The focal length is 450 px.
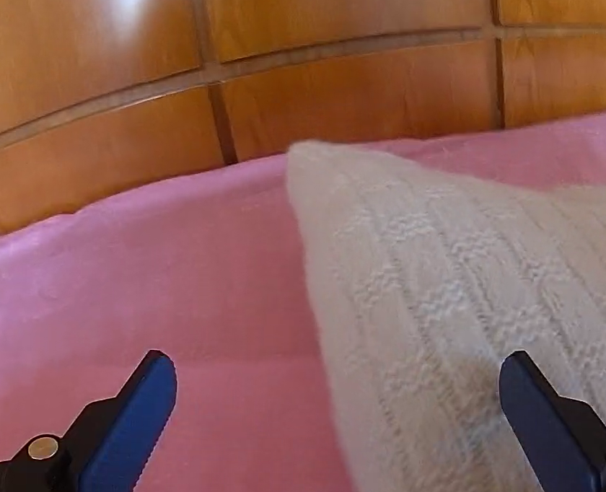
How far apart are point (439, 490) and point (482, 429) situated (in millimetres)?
22

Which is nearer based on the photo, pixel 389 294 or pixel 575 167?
pixel 389 294

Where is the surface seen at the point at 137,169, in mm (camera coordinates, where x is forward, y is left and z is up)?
(526, 209, 94)

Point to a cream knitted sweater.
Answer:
[542,334]

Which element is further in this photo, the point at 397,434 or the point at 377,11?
the point at 377,11

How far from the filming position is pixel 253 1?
0.460 metres

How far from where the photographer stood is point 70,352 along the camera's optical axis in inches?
11.01

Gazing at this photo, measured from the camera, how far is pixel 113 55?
0.456m

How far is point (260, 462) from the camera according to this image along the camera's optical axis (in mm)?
187

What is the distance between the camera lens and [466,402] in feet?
0.381

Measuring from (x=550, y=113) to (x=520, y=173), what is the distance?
29.1 centimetres

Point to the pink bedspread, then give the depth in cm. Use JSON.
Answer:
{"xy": [86, 334], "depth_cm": 29.5}

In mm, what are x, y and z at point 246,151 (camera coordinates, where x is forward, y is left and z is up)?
(542, 71, 117)

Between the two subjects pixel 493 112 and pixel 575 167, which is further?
pixel 493 112

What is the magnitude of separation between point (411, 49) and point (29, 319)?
52.3cm

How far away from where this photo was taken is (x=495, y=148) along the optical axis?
0.460 metres

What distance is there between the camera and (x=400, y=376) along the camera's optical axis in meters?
0.127

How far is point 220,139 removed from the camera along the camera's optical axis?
1.738ft

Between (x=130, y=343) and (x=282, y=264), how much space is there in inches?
4.99
